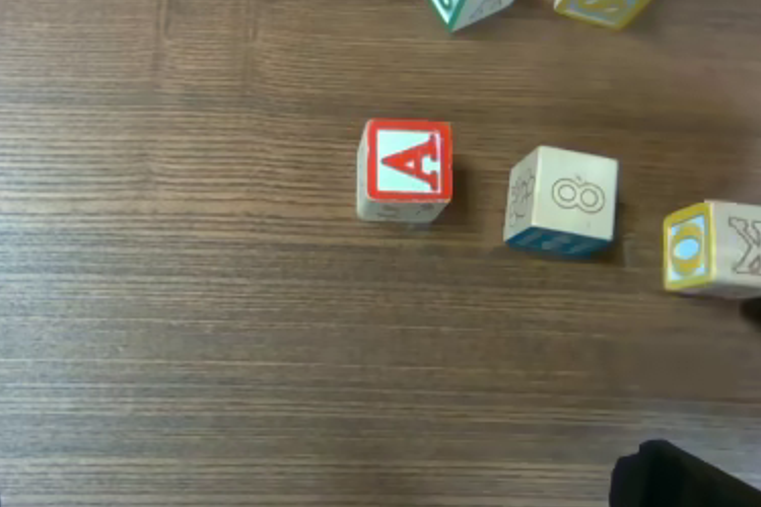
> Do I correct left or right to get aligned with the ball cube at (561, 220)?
Right
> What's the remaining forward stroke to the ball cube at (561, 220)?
Around 13.6 cm
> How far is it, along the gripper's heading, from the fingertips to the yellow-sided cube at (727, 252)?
Around 13.4 cm
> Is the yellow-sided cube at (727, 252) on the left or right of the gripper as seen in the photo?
Right
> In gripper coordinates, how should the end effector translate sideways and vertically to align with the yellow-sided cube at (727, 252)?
Right: 14.4 cm, then down: 3.1 cm
